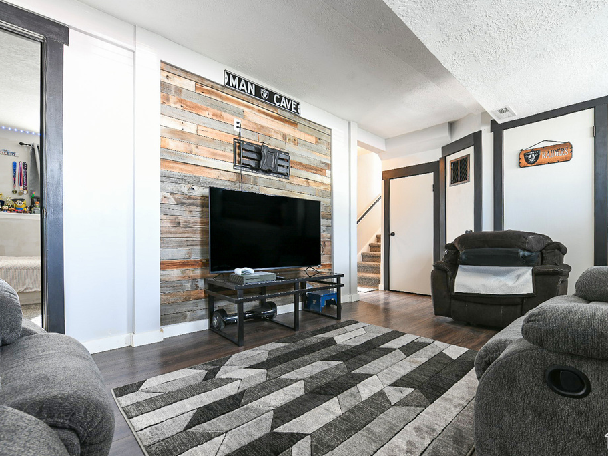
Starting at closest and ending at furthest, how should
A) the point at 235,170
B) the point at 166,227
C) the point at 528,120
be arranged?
the point at 166,227
the point at 235,170
the point at 528,120

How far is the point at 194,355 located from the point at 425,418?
160cm

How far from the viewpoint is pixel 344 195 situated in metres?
4.55

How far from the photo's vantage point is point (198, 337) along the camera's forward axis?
275cm

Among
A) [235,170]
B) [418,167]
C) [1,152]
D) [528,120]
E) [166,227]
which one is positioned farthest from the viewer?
[418,167]

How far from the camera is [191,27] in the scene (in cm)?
256

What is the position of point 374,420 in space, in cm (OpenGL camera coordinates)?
(33, -90, -148)

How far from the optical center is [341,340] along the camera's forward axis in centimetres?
266

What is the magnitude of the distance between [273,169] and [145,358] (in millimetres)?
2253

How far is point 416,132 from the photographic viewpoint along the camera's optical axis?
5.32 meters

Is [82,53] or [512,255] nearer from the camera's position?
[82,53]

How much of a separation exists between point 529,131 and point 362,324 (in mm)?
3193

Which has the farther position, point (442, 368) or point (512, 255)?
point (512, 255)

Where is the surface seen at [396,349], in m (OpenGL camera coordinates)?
(0.71, -0.94, -2.46)

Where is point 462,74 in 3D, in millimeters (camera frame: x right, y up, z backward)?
(1430, 1389, -2896)

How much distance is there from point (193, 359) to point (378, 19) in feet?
9.43

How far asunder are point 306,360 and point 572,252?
11.3ft

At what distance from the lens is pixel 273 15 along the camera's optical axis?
2.44m

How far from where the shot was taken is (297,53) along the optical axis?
297 centimetres

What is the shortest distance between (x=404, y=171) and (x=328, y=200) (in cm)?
204

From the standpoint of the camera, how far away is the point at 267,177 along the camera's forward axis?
3.57m

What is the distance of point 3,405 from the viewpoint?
560 mm

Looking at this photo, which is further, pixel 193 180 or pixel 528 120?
pixel 528 120
